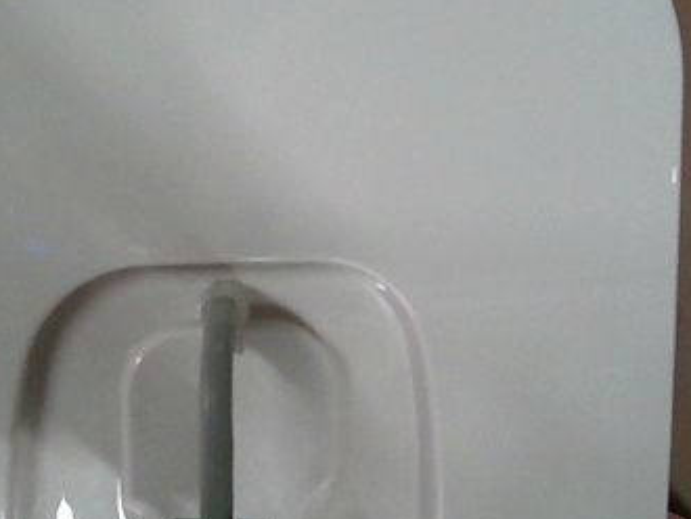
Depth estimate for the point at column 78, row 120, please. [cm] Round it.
I'd estimate 17 cm.
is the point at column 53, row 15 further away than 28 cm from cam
no
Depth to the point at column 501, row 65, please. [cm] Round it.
I'd estimate 20 cm.
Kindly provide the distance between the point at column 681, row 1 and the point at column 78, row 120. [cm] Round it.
Best guess: 38 cm.
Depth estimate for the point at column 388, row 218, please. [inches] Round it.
About 8 in.
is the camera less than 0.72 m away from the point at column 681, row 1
yes
